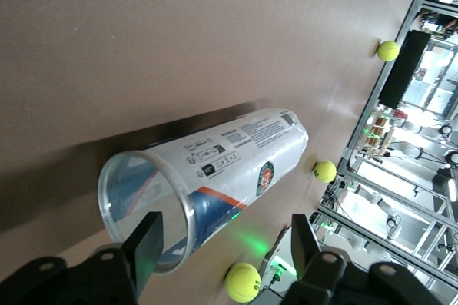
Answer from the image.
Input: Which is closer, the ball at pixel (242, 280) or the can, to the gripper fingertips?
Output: the can
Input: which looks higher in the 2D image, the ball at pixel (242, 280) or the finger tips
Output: the finger tips
